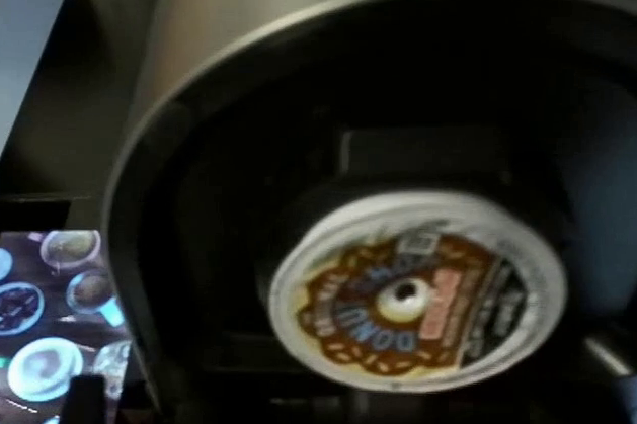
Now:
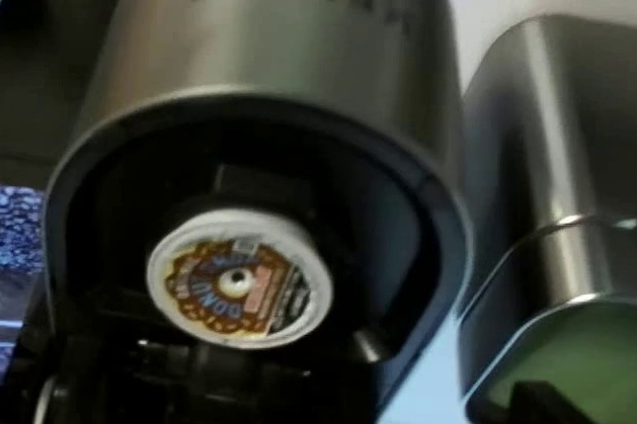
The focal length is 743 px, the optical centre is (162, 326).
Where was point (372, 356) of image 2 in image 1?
[620, 369]
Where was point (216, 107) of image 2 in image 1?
[322, 35]
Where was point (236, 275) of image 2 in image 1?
[403, 290]
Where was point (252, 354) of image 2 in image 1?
[437, 397]
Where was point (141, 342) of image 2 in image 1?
[274, 400]
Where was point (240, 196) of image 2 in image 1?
[384, 175]
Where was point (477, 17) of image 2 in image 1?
out of view
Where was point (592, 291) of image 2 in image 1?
out of view
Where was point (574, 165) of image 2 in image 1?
out of view
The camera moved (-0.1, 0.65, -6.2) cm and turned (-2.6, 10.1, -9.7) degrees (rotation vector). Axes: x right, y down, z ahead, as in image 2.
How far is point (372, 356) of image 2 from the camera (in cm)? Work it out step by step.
In image 1: (620, 369)
Lens distortion: small
Corrected for the turn = (620, 369) rotated by (2.6, -10.1, 9.7) degrees = (445, 393)
Disparity in x = 445 - 372 = 73 px
Pixels from centre = 445 - 162 = 283 px
Depth = (focal length × move right - pixels from centre × move ahead) / disparity = (743 × (-0.1) - 283 × (-6.2)) / 73 = (-74.3 - (-1754.6)) / 73 = 1680.3 / 73 = 23.0 cm
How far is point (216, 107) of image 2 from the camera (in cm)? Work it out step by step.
In image 1: (322, 35)
Lens distortion: small
Corrected for the turn = (322, 35) rotated by (2.6, -10.1, 9.7) degrees = (240, 24)
Disparity in y = 24 - 107 = -83 px
Pixels from centre = 24 - 326 = -302 px
Depth = (focal length × move down - pixels from centre × move ahead) / disparity = (743 × 0.65 - (-302) × (-6.2)) / (-83) = (482.95 - 1872.4) / (-83) = -1389.45 / (-83) = 16.7 cm
